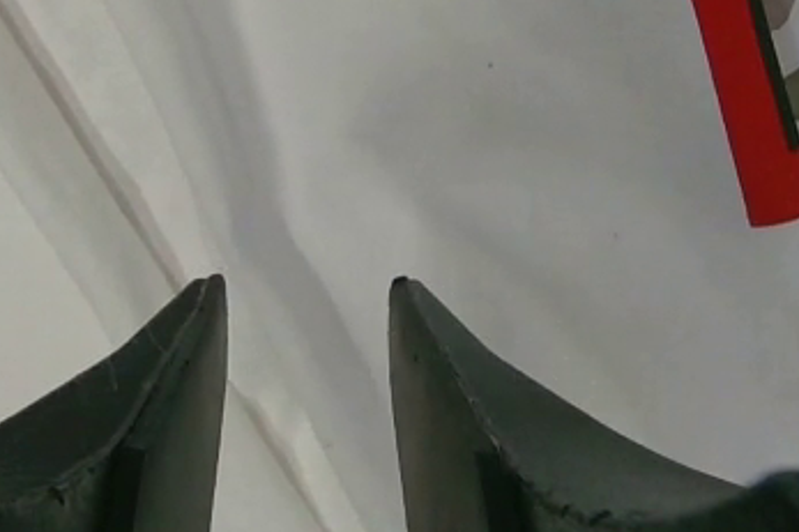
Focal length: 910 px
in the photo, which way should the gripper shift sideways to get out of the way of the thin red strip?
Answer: left
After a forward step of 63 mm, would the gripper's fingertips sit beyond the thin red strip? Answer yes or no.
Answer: yes
